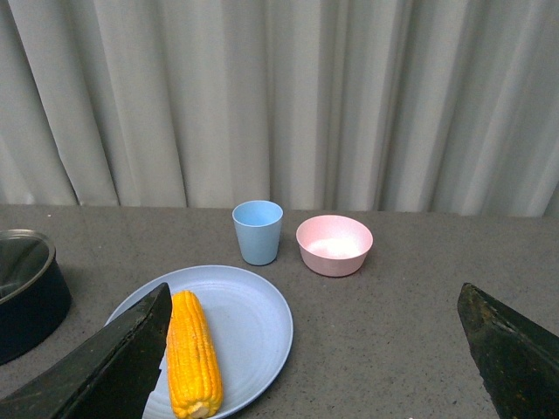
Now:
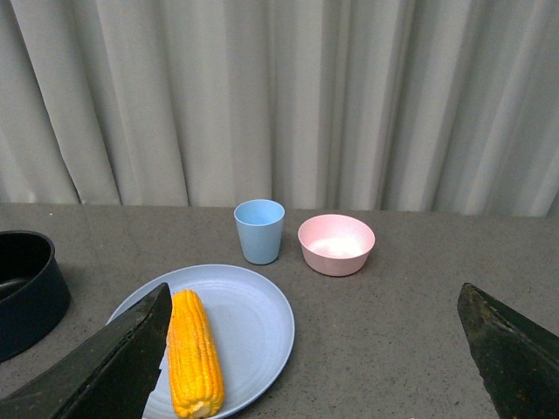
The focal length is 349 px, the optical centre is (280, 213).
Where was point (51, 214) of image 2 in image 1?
[49, 215]
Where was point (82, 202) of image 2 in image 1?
[80, 203]
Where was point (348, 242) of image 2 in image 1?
[347, 242]
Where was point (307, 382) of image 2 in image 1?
[305, 382]
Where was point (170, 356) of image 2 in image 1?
[169, 357]
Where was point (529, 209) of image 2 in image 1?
[526, 209]
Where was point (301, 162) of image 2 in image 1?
[299, 163]
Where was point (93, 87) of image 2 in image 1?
[92, 89]
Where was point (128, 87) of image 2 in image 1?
[127, 89]
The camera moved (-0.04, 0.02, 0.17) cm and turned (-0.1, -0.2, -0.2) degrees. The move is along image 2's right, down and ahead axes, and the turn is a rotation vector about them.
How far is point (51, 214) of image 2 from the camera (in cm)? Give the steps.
Match in image 1: (49, 215)
Lens distortion: small
Without the rotation = (49, 215) rotated by (0.1, 0.2, 0.2) degrees = (51, 214)
Disparity in x = 51 − 51 = 0 px, too small to triangulate
Depth ≈ 68.8 cm
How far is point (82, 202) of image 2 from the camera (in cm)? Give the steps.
Match in image 1: (80, 203)
Lens distortion: small
Without the rotation = (80, 203) rotated by (0.1, 0.2, 0.2) degrees = (82, 202)
Disparity in x = 82 − 82 = 0 px, too small to triangulate
Depth ≈ 72.5 cm
